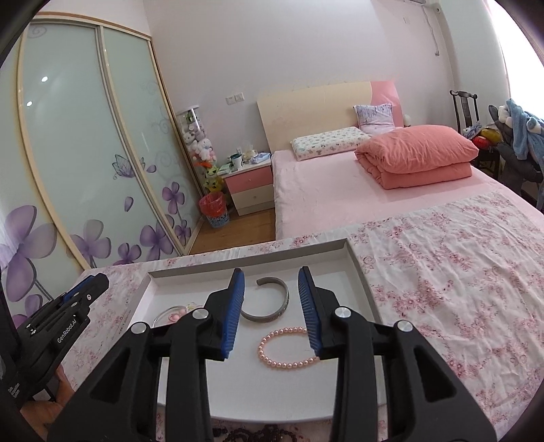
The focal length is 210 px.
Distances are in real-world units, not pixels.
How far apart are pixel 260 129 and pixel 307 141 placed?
0.549m

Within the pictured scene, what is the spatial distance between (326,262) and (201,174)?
1991 mm

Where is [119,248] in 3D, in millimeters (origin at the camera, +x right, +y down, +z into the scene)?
(-918, 165, 1012)

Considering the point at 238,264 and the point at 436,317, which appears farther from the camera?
the point at 238,264

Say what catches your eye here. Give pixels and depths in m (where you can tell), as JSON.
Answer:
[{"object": "cuff", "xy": [268, 302], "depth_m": 0.245}, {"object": "dark bead strand", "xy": [258, 433]}, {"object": "pearl bracelet", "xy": [285, 350]}]

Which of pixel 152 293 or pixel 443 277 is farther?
pixel 152 293

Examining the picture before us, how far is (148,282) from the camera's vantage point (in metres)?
0.301

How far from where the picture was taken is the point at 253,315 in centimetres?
23.5

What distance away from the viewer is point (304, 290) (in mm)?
100

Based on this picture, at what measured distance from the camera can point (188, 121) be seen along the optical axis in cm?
174.8

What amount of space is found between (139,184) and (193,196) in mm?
802

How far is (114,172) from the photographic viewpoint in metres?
1.053

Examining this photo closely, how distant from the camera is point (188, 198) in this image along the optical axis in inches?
78.27

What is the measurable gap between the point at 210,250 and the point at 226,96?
148.8 cm

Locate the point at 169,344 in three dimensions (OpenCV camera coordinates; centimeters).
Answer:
(-3.7, 4.6, 6.0)

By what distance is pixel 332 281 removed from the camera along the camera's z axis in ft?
0.816

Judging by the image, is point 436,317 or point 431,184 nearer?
point 436,317

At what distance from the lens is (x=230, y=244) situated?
1723 millimetres
